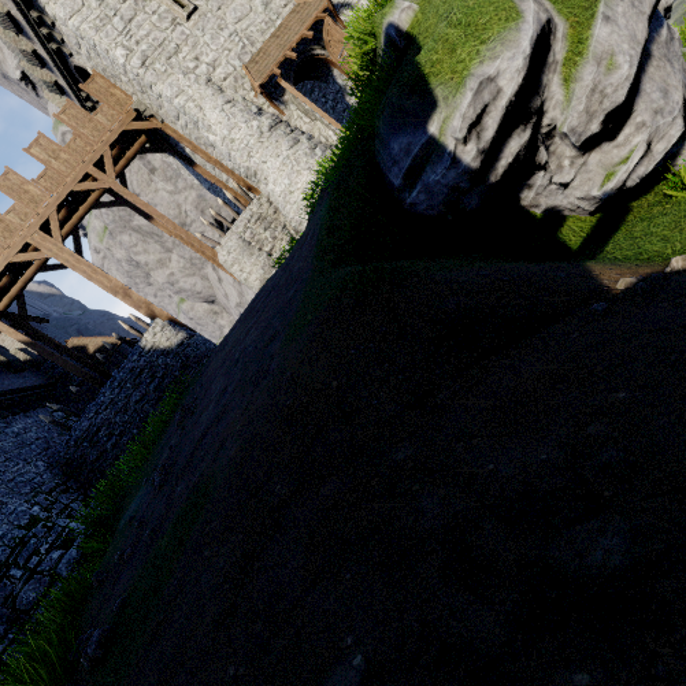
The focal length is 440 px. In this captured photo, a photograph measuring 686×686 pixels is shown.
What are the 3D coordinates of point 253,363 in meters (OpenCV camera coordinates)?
(-1.66, 0.36, 8.27)

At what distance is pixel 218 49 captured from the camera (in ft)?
61.5

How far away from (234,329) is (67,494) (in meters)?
9.63

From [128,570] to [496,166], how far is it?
329 inches

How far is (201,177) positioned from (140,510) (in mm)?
21764

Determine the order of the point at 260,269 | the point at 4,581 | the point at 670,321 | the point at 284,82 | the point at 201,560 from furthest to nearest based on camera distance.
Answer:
the point at 260,269, the point at 284,82, the point at 4,581, the point at 201,560, the point at 670,321

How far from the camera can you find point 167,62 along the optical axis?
1825 centimetres

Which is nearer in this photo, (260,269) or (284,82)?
(284,82)

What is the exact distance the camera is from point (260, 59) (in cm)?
1888

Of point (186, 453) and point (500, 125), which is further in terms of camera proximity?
point (186, 453)

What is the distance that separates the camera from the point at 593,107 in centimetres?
613

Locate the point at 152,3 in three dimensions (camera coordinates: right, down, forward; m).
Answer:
(-8.12, -14.55, 18.14)

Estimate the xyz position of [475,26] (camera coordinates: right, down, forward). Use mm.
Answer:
(1959, -4674, 6151)

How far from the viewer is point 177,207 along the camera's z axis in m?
48.4

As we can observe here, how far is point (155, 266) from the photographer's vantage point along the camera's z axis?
198 feet

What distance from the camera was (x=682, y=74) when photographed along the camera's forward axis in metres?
6.70

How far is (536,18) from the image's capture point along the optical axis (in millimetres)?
5816

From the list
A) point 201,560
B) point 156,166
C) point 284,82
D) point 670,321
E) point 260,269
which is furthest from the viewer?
point 156,166

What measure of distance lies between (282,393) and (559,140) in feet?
19.3

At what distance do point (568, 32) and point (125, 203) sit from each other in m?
22.8

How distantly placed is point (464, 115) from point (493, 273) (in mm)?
2407

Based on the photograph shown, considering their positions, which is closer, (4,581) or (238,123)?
(4,581)

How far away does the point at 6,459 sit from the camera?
17.5 m
